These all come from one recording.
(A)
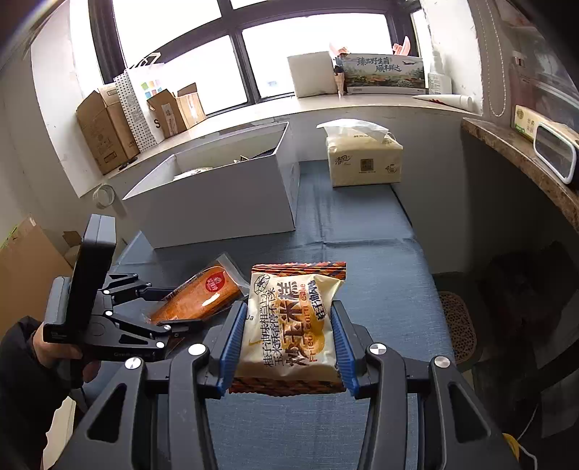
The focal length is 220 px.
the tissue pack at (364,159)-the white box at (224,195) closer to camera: the white box
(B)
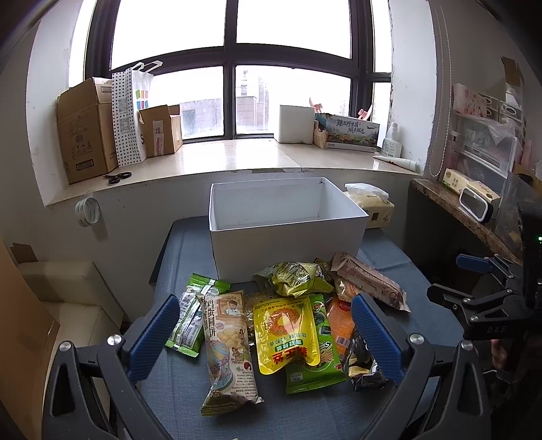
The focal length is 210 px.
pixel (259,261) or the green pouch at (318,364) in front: the green pouch at (318,364)
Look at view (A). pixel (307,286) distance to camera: 12 cm
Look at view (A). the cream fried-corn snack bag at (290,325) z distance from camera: 10 cm
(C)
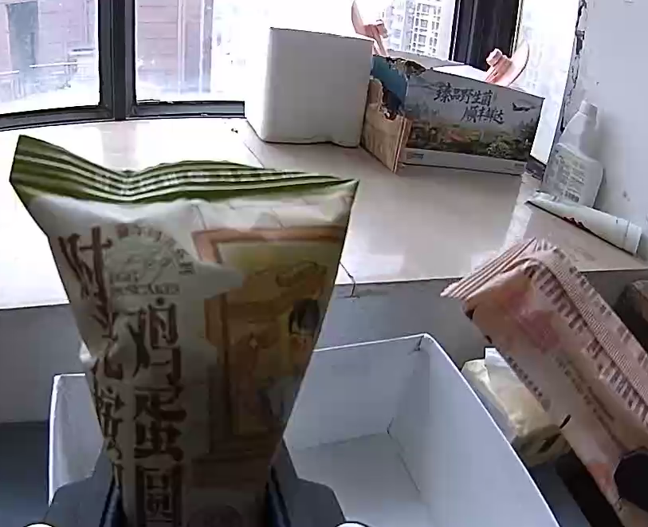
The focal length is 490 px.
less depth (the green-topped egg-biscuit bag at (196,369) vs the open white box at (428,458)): the green-topped egg-biscuit bag
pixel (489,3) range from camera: 91 cm
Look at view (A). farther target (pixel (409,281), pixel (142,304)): pixel (142,304)
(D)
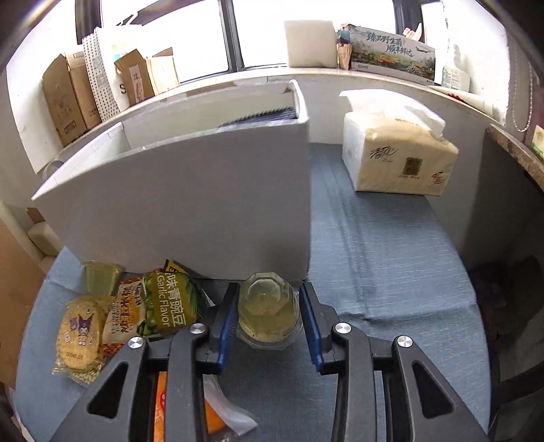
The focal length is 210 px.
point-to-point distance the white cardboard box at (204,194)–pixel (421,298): 18 cm
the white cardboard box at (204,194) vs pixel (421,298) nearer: the white cardboard box at (204,194)
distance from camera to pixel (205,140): 8 cm
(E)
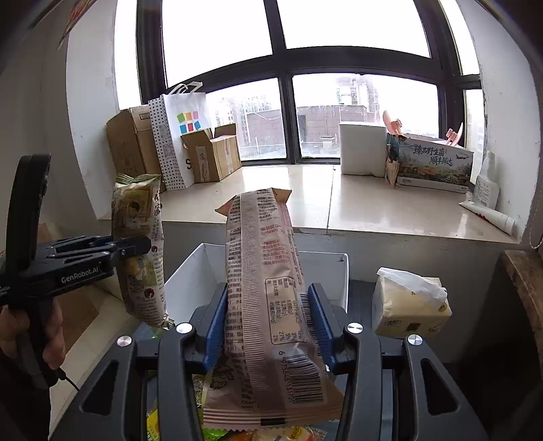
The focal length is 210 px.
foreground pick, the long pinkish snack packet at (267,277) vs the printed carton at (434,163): the long pinkish snack packet
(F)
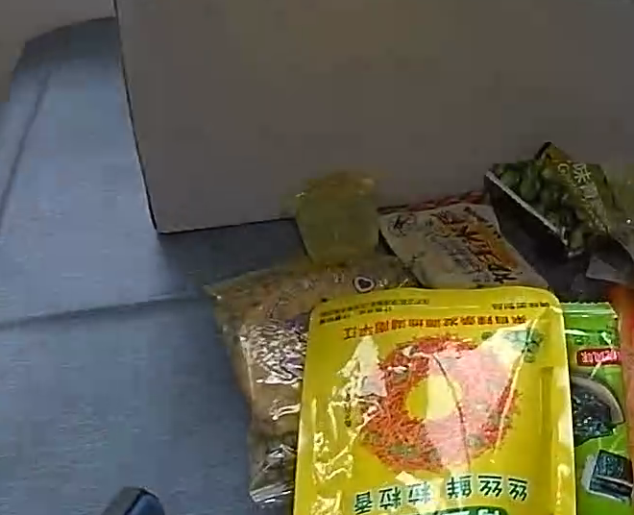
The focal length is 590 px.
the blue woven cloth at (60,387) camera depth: 21 cm
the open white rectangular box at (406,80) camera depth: 23 cm
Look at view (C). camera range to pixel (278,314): 8 cm
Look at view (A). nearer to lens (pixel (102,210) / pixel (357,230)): pixel (357,230)
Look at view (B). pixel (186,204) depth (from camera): 55 cm
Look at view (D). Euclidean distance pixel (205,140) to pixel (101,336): 18 cm
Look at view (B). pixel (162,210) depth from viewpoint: 54 cm
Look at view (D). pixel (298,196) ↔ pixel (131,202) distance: 10 cm
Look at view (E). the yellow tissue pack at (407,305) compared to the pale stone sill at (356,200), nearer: the yellow tissue pack
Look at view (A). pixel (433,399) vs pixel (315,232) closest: pixel (433,399)
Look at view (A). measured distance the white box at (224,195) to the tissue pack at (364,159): 24 cm
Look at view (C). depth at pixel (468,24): 94 cm
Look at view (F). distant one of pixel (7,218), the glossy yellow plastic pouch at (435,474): pixel (7,218)
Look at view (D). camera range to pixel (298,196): 10 cm
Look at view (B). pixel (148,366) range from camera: 7 cm
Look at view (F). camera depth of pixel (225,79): 22 cm
